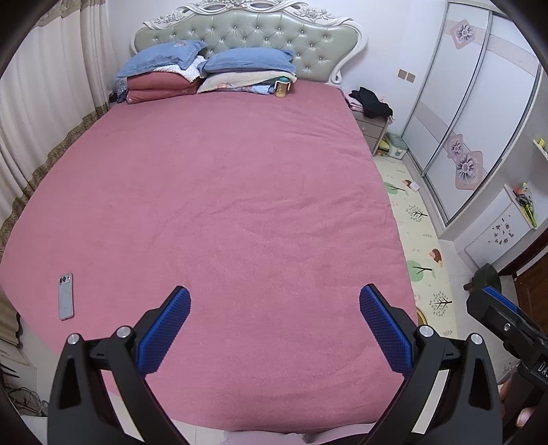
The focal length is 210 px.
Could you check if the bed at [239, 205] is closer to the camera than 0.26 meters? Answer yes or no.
No.
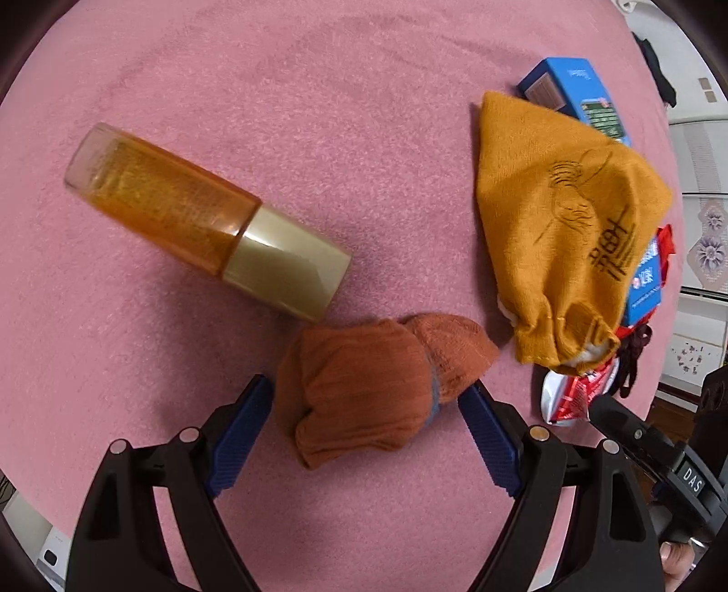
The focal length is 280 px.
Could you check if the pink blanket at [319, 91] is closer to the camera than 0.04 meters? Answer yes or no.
No.
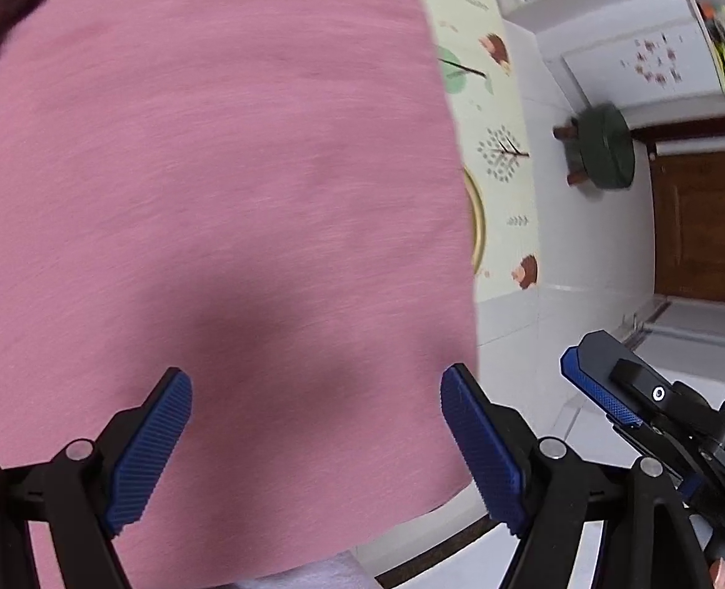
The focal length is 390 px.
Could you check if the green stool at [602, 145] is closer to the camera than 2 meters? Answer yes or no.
Yes.
